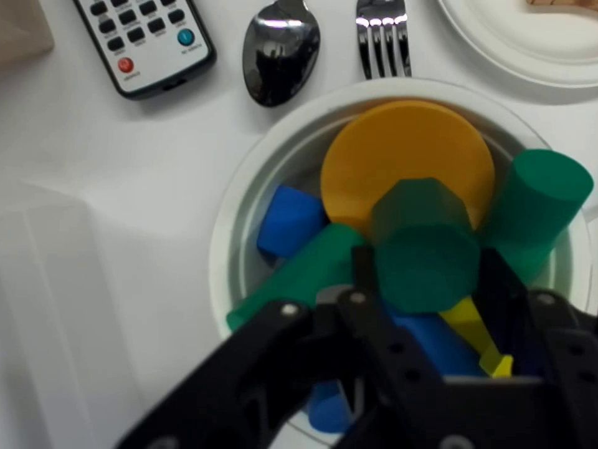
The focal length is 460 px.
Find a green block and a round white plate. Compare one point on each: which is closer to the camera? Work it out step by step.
Green block: pixel (420, 229), depth ~ 15.3 cm
Round white plate: pixel (564, 45), depth ~ 23.3 cm
Depths: 15.3 < 23.3
Closer: green block
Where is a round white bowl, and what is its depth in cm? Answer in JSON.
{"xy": [284, 158], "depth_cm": 18.5}
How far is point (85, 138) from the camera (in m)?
0.235
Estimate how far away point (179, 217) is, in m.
0.238
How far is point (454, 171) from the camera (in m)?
0.182
